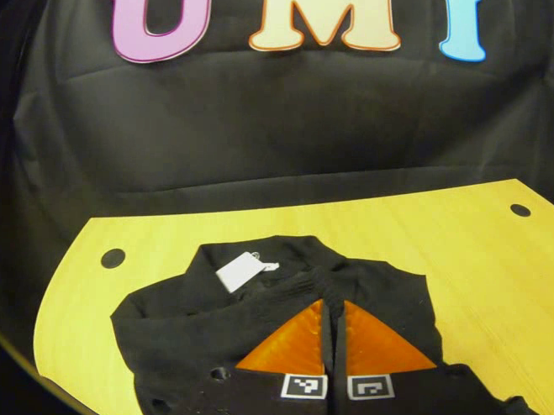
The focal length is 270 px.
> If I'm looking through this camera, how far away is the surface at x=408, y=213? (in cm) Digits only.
43.1
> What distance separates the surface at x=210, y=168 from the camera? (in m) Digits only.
0.622
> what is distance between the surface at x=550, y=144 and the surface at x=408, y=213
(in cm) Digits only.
54.7
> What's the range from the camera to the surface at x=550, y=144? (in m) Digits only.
0.420
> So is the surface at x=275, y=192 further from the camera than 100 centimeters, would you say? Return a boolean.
False
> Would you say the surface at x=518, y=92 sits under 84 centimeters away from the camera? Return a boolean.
True
